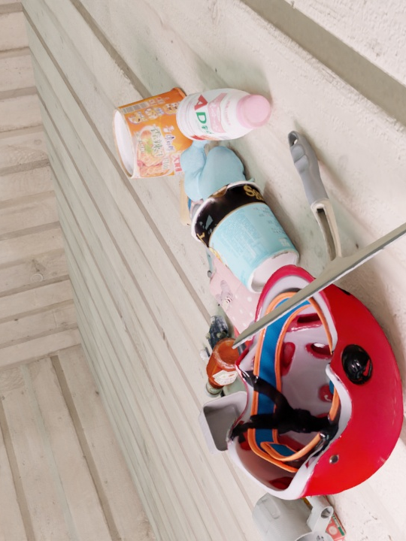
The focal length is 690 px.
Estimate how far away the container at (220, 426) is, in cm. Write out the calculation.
Opposite edges: (239, 391), (213, 453)
True span ≈ 12.3 cm
Apparent span = √((239 − 213)² + (453 − 391)²) = 67 px
Distance = focal length × true span ÷ apparent span = 690 × 12.3 ÷ 67 = 126.7 cm
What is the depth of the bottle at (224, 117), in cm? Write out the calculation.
Opposite edges: (176, 114), (271, 114)
True span ≈ 12.6 cm
Apparent span = 271 − 176 = 95 px
Distance = focal length × true span ÷ apparent span = 690 × 12.6 ÷ 95 = 91.5 cm
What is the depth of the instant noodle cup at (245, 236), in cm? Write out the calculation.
Opposite edges: (198, 203), (261, 289)
True span ≈ 13.9 cm
Apparent span = √((261 − 198)² + (289 − 203)²) = 107 px
Distance = focal length × true span ÷ apparent span = 690 × 13.9 ÷ 107 = 89.6 cm
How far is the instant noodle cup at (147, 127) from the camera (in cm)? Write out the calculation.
Opposite edges: (174, 87), (174, 175)
True span ≈ 14.8 cm
Apparent span = 175 − 87 = 88 px
Distance = focal length × true span ÷ apparent span = 690 × 14.8 ÷ 88 = 116.0 cm
